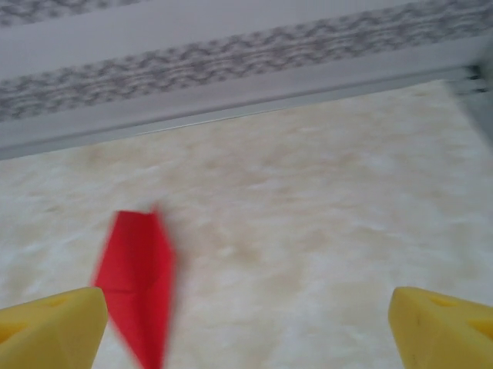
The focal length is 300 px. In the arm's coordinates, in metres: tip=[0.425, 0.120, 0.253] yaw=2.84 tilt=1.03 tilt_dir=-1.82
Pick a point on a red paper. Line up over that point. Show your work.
Red paper: pixel (135, 273)
Going straight down, the gripper lands at: (270, 356)
Offset right in the image ≈ -0.144 m
Offset up in the image ≈ 0.082 m
Image right, in the arm's axes = (cos(yaw), sin(yaw)) = (cos(2.84), sin(2.84)) = (-0.955, 0.297)
Image up, in the arm's axes = (-sin(yaw), cos(yaw)) = (-0.297, -0.955)
Move = offset right · image right + offset up · image up = -0.144 · (-0.955, 0.297) + 0.082 · (-0.297, -0.955) = (0.113, -0.121) m
Goal = tip + move = (0.425, 0.120) + (0.113, -0.121) = (0.538, -0.001) m
Length of the move = √(0.113² + (-0.121)²) = 0.166 m
Already lined up (within 0.02 m)? 0.166 ≥ 0.02, so no
